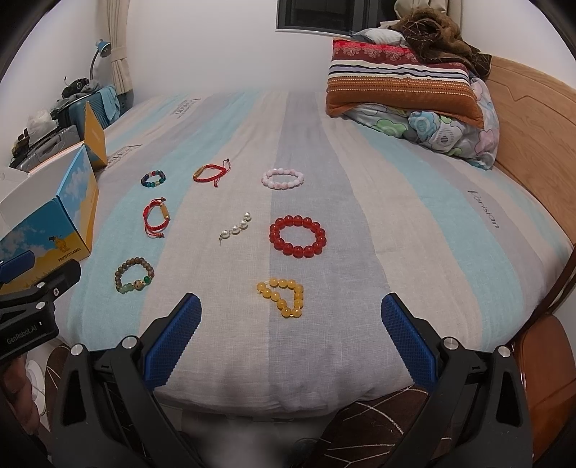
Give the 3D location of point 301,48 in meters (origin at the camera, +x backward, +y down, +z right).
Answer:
(-0.901, -1.028, 0.043)

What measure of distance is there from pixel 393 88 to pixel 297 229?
73.5cm

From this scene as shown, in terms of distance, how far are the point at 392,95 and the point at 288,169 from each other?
1.987 ft

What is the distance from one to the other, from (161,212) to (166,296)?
0.16 meters

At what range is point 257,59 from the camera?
94.3cm

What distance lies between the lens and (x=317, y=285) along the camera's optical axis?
0.25 metres

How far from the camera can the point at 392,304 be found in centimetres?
9.6

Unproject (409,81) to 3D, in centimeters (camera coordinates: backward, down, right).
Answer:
(-59.8, -56.9, 42.8)

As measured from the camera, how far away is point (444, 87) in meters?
0.53

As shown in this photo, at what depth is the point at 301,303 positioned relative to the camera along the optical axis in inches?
8.77

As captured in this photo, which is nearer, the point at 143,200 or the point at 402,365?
the point at 402,365

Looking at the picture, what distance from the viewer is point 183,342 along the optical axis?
82 mm

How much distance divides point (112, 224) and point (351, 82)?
0.90 meters

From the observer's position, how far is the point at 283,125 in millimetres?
702

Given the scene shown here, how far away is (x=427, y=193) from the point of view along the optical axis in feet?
1.36

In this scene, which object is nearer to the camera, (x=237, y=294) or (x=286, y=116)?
(x=237, y=294)

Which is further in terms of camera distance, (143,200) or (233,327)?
(143,200)
